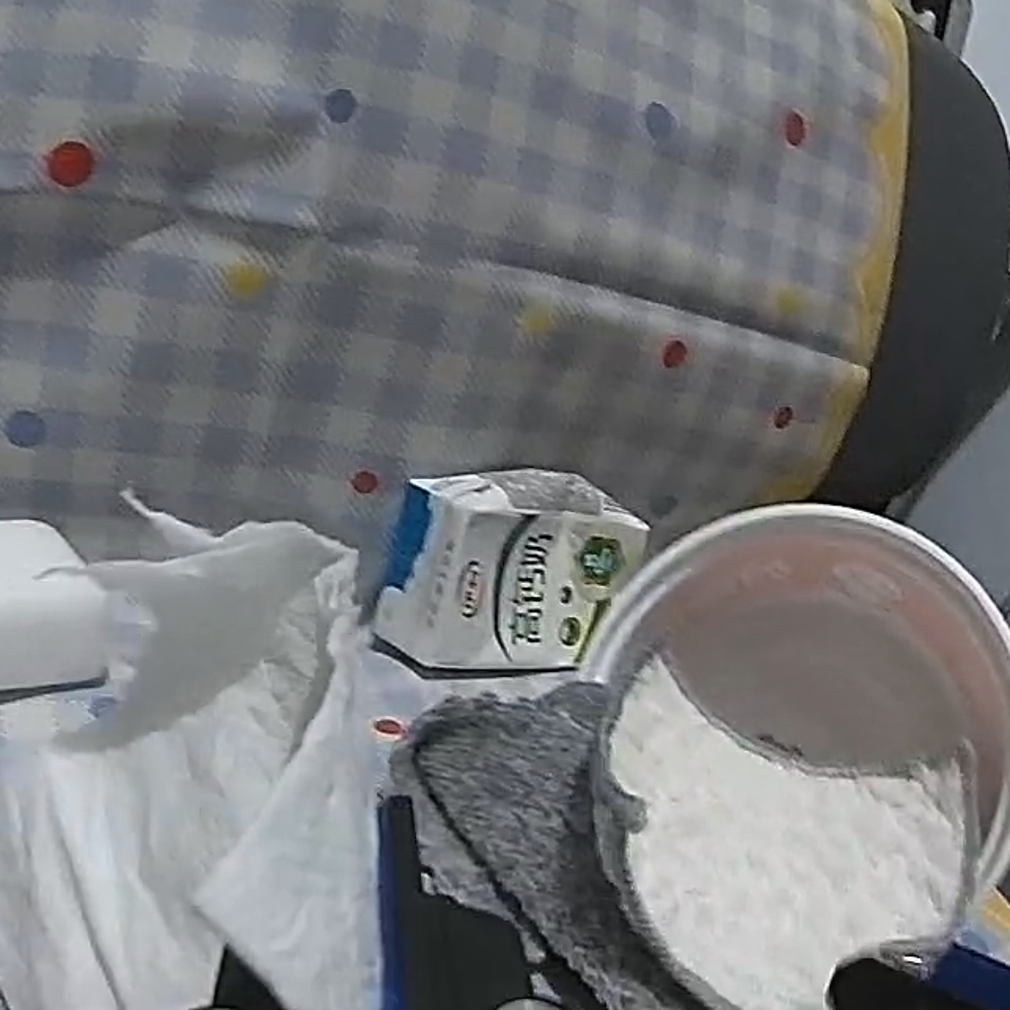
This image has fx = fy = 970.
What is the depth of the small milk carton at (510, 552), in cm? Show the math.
True span ~ 8.1 cm
Edges: (510, 472), (510, 674)
Span in the image = 674 - 472 = 202 px
Distance from the camera = focal length * true span / span in the image = 970 * 8.1 / 202 = 38.9 cm
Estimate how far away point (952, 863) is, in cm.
23.2
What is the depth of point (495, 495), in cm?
36.1
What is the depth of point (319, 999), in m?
0.081
